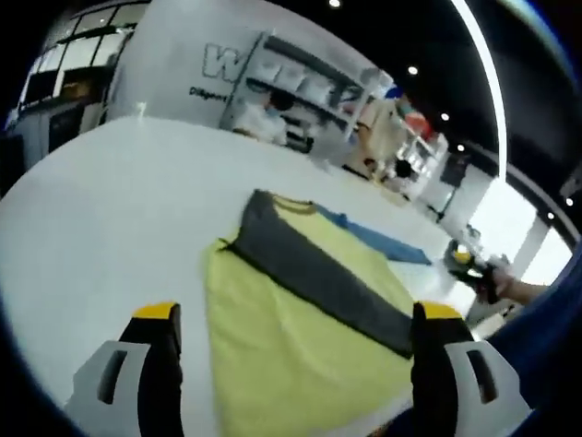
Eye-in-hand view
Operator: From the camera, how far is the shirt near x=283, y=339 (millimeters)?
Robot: 170 millimeters
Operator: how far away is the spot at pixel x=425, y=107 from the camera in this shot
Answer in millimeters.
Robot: 2989 millimeters
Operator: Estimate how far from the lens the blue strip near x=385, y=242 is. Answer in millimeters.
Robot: 495 millimeters
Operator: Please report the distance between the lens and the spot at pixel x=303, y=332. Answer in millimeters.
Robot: 187 millimeters
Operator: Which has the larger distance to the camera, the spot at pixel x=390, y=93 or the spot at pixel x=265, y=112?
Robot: the spot at pixel x=390, y=93
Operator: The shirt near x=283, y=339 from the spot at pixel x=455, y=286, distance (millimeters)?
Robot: 647 millimeters
